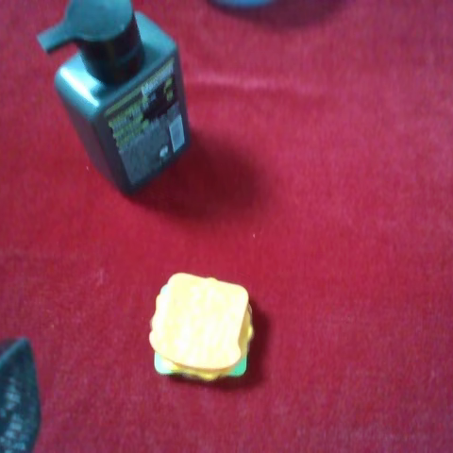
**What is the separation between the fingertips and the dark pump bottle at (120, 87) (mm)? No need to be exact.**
211

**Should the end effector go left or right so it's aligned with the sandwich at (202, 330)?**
left

